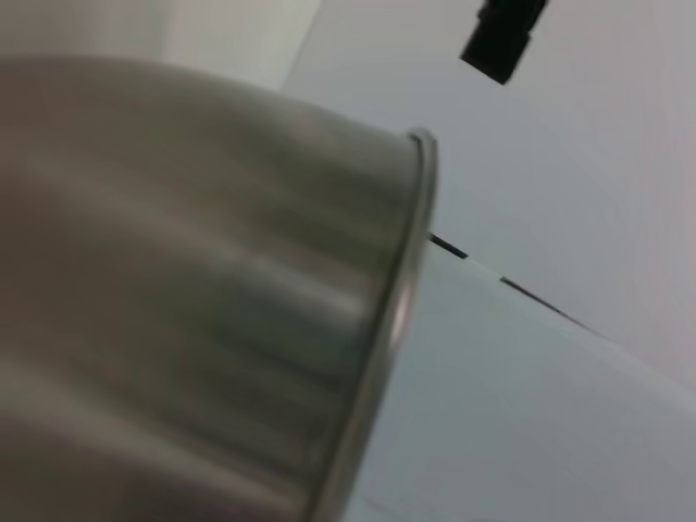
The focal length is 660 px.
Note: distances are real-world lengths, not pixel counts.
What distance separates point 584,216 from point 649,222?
0.075 metres

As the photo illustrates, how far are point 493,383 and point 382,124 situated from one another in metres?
0.340

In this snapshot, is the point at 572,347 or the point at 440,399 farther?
the point at 572,347

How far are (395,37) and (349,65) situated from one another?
64 mm

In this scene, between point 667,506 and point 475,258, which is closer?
point 667,506

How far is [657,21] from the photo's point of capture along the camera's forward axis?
2.283ft

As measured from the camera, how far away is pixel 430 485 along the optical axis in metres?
0.581

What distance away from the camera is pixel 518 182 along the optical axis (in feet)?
2.669

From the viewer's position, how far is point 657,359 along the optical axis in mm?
894

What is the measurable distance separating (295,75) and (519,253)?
14.36 inches

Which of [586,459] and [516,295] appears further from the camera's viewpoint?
[516,295]

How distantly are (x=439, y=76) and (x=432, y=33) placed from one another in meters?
0.049

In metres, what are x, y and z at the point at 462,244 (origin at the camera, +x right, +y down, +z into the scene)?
(0.142, -0.024, 0.872)

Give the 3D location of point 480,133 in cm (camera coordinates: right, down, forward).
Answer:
(15.0, -15.6, 79.4)

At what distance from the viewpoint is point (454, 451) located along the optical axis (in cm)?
62.0

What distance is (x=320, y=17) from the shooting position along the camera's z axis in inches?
30.41

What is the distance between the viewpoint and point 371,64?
78.5 centimetres

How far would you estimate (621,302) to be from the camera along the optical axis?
0.863 meters

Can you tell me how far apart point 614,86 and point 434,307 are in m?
0.316

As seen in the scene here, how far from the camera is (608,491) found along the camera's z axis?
670 millimetres

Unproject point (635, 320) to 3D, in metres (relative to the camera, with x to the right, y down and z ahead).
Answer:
(0.368, 0.076, 0.871)
